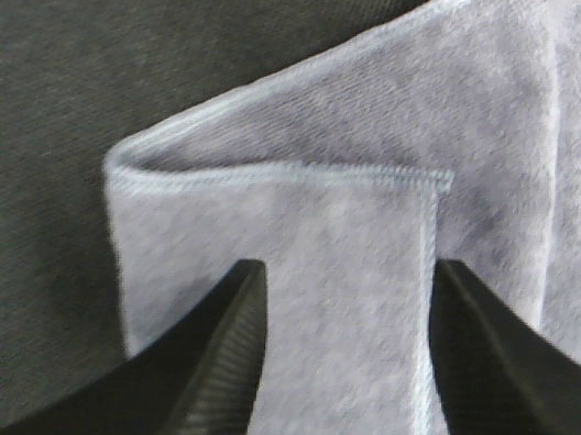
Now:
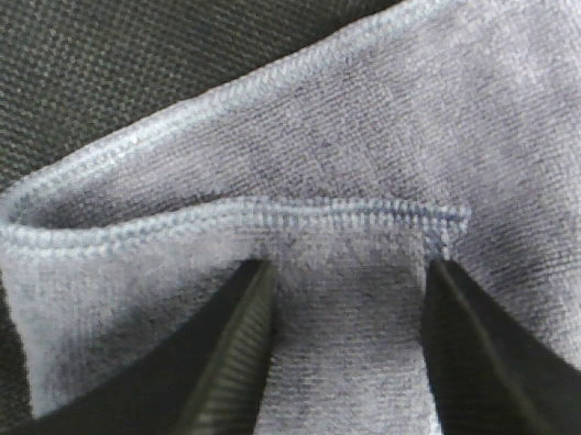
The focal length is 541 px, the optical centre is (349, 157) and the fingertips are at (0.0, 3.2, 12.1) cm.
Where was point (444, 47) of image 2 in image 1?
[434, 50]
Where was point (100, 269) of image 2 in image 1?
[175, 206]
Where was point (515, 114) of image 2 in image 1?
[487, 101]
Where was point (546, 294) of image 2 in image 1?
[506, 237]
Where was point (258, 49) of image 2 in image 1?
[295, 49]
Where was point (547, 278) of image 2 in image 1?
[508, 224]
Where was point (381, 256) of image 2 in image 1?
[385, 209]
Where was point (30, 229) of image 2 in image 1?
[130, 171]
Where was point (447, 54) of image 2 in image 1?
[436, 55]
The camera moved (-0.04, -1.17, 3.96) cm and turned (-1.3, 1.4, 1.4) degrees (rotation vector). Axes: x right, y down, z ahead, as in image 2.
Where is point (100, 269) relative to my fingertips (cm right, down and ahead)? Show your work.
In image 1: (175, 206)
Lens distortion: small
Without the rotation = (175, 206) rotated by (1.3, -1.4, -1.4) degrees = (162, 198)
Shift in y = 198 - 269 = -71 px
Pixels from centre = 198 - 157 = 41 px
Depth = (focal length * move down - pixels from centre * move ahead) / shift = (541 * (-1.17) - 41 * 3.96) / (-71) = (-632.97 - 162.36) / (-71) = -795.33 / (-71) = 11.2 cm
Right of the camera = (x - centre x) * depth / focal length = (100 - 349) * 11.2 / 541 = -5.2 cm
Down from the camera = (y - centre y) * depth / focal length = (269 - 157) * 11.2 / 541 = 2.3 cm
From the fingertips = (right, down, depth) - fingertips = (-5.2, 2.3, 11.2) - (0.0, 3.2, 12.1) = (-5.2, -0.9, -0.9) cm
If I closed now, would that point be between the fingertips? no
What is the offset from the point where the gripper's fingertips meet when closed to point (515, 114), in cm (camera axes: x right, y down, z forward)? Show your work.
In image 1: (487, 101)
Lens distortion: small
Without the rotation = (487, 101) rotated by (1.3, -1.4, -1.4) degrees = (472, 86)
Shift in x = 472 - 515 = -43 px
Pixels from centre = 472 - 349 = 123 px
Depth = (focal length * move right - pixels from centre * move ahead) / shift = (541 * (-0.04) - 123 * 3.96) / (-43) = (-21.64 - 487.08) / (-43) = -508.72 / (-43) = 11.8 cm
Right of the camera = (x - centre x) * depth / focal length = (515 - 349) * 11.8 / 541 = 3.6 cm
Down from the camera = (y - centre y) * depth / focal length = (114 - 157) * 11.8 / 541 = -0.9 cm
From the fingertips = (right, down, depth) - fingertips = (3.6, -0.9, 11.8) - (0.0, 3.2, 12.1) = (3.6, -4.1, -0.3) cm
If I closed now, would that point be between the fingertips? no
